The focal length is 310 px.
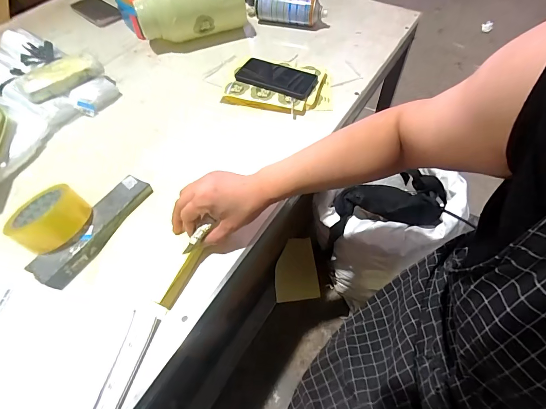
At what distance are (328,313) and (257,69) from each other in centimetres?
66.9

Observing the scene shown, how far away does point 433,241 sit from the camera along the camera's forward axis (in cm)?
65.2

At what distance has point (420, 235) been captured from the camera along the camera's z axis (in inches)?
25.91

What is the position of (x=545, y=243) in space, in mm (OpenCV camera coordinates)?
(164, 24, 181)

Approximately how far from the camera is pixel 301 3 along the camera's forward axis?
0.835 meters

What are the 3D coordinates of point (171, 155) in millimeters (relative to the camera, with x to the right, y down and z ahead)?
(-226, -109, 724)

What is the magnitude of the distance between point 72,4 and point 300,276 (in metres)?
1.067

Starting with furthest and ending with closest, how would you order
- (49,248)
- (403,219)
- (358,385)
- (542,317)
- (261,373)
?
(261,373) → (403,219) → (49,248) → (358,385) → (542,317)

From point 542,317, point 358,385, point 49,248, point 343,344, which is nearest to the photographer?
point 542,317

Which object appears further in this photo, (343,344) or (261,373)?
(261,373)

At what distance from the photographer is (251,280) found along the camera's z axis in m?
0.886

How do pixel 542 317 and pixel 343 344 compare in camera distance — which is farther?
pixel 343 344

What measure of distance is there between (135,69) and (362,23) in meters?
0.609

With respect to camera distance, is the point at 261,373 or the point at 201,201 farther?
the point at 261,373

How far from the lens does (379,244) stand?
0.664 meters

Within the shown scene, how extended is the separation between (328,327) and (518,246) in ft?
2.453

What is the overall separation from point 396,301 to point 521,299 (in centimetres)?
24.6

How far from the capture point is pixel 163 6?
2.393ft

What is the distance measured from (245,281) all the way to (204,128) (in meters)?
0.426

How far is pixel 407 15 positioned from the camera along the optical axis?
2.769ft

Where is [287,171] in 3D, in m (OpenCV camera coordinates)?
(0.022, -0.045, 0.436)

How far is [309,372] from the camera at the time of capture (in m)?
0.426

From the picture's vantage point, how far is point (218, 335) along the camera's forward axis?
2.847 ft
